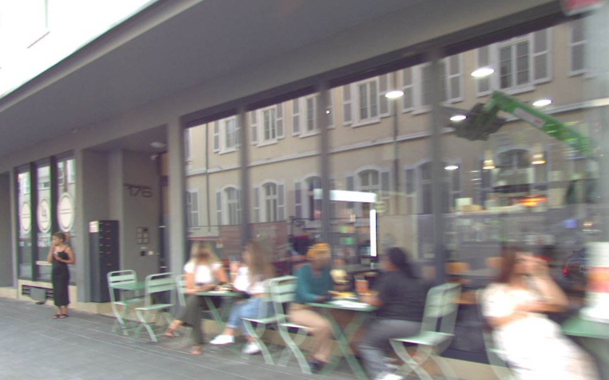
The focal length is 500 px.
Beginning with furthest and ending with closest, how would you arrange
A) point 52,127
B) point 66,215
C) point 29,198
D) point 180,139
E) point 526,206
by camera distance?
point 29,198 > point 66,215 > point 52,127 > point 526,206 > point 180,139

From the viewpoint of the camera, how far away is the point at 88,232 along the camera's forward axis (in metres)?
9.75

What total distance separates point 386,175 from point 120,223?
5.96 metres

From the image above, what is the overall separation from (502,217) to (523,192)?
52.1 inches

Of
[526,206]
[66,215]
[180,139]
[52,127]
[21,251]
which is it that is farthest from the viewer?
[21,251]

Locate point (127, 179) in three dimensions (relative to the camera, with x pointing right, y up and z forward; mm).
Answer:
(-3449, 189, 9905)

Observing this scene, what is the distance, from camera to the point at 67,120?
9.30m

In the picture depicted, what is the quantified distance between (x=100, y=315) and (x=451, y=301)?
715 centimetres

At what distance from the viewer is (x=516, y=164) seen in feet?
51.9

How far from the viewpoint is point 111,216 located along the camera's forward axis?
10.0 m

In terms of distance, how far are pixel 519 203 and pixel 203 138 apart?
17.0ft

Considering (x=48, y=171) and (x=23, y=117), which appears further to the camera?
(x=48, y=171)

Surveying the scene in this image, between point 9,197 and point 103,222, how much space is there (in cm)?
560

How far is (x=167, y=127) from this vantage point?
7795mm

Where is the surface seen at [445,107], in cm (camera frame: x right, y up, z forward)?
(130, 73, 461)

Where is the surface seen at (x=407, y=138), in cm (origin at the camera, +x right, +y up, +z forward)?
(381, 181, 1836)

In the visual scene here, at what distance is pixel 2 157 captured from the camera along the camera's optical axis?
12.9 metres

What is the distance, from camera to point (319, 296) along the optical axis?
16.1 ft

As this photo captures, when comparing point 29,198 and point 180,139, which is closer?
point 180,139

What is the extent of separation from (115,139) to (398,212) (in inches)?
265

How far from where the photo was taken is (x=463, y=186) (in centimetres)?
1675

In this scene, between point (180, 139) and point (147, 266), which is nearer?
point (180, 139)

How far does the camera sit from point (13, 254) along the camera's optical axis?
12328mm
